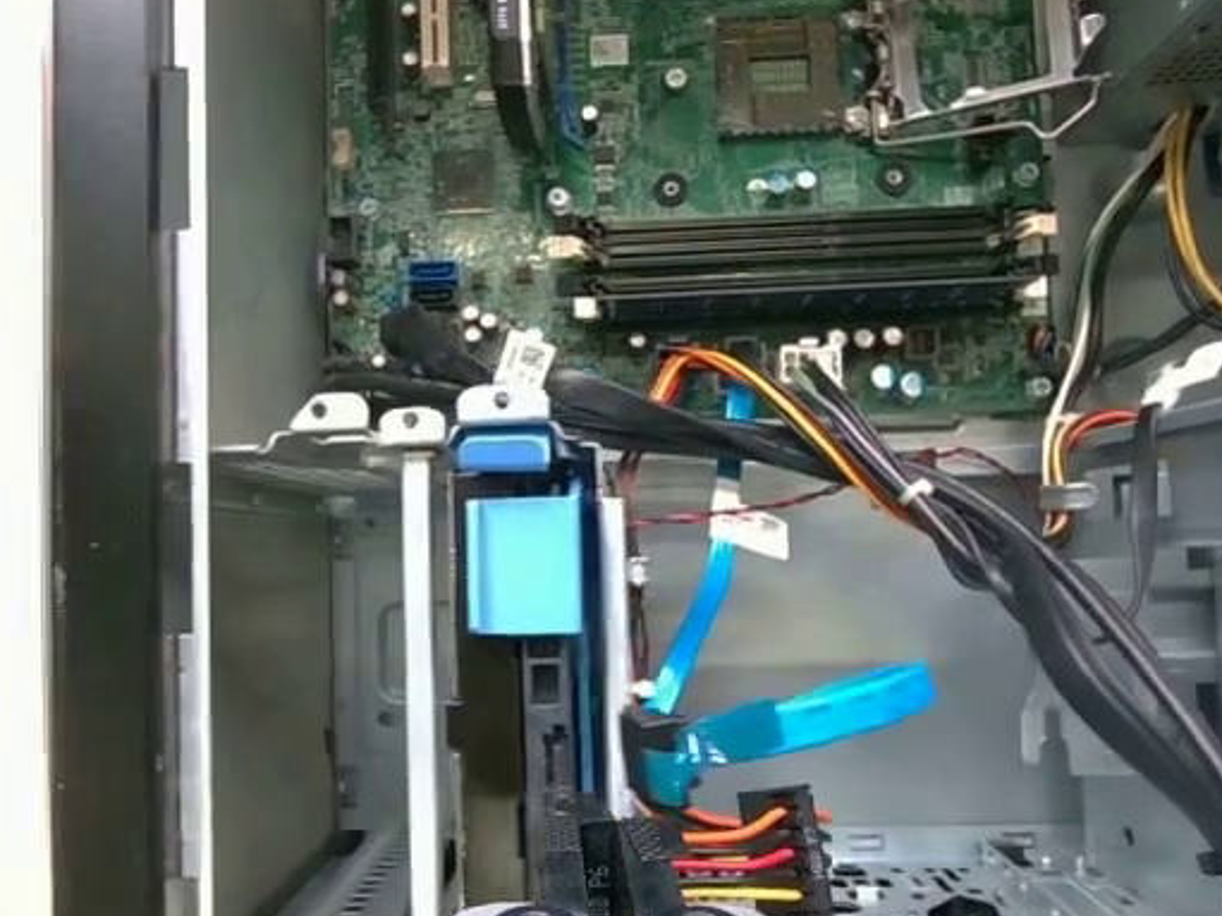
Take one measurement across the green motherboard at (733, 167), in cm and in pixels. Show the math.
Physical size ≈ 24.3 cm
Endpoints: (331, 167), (1046, 167)
Apparent size = 1046 - 331 = 715 px
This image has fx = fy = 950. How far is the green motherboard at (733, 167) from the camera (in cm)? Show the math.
Depth = focal length × physical size / apparent size = 950 × 24.3 / 715 = 32.3 cm
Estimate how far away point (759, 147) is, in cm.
32.3
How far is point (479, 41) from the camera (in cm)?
33.3
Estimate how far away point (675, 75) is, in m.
0.323
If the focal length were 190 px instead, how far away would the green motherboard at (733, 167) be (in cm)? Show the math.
Depth = focal length × physical size / apparent size = 190 × 24.3 / 715 = 6.5 cm
